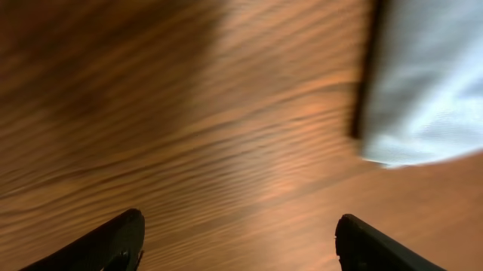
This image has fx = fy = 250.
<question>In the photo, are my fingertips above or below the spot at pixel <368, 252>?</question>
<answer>In the photo, the fingertips are above the spot at pixel <368, 252>.</answer>
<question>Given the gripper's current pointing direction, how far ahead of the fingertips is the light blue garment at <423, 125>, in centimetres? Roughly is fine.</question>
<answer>The light blue garment at <423, 125>: 7 centimetres.</answer>
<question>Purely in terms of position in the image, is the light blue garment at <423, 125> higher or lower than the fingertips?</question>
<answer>In the image, the light blue garment at <423, 125> appears higher than the fingertips.</answer>
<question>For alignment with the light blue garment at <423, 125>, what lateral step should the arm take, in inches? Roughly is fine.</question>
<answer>Just about 5 inches to the right.</answer>
